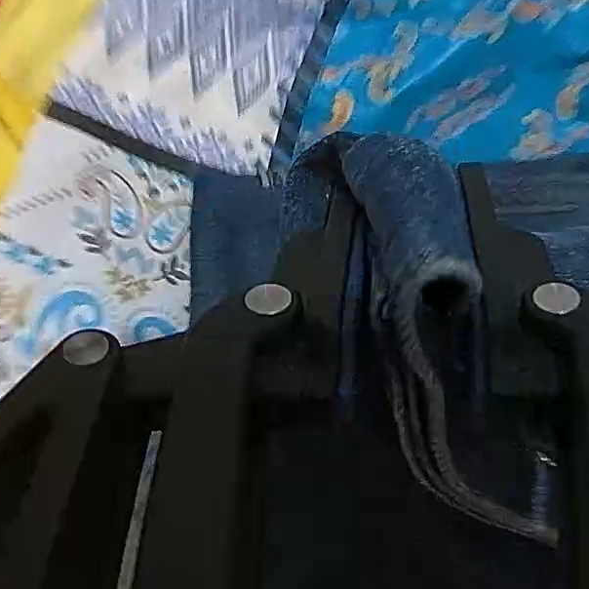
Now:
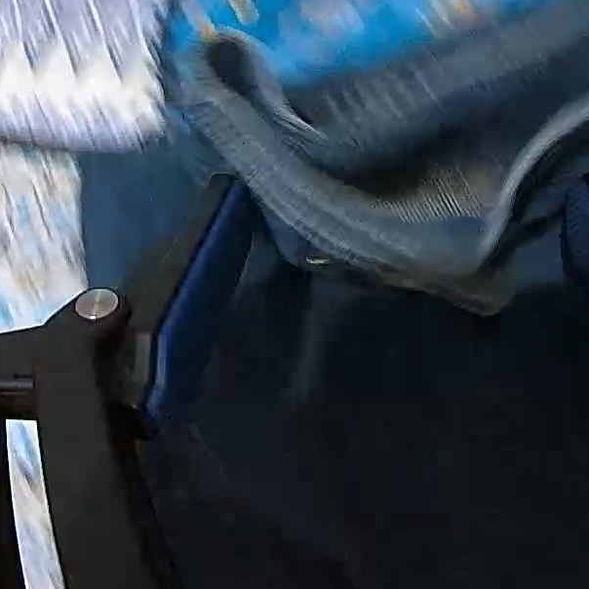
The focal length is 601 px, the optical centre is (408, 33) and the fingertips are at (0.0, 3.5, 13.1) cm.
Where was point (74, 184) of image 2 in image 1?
[182, 205]
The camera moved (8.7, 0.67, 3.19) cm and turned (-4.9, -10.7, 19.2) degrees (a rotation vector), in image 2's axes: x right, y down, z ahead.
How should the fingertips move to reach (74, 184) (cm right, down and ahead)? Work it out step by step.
Same point in image 1: (182, 205)
Lens distortion: too large to triangulate
Estimated depth ≈ 16.7 cm
Right of the camera ≈ -10.7 cm
Down from the camera ≈ 4.9 cm
From the fingertips = (right, down, depth) − fingertips = (-10.7, 4.9, 16.7) − (0.0, 3.5, 13.1) = (-10.7, 1.4, 3.6) cm
Between the fingers? no
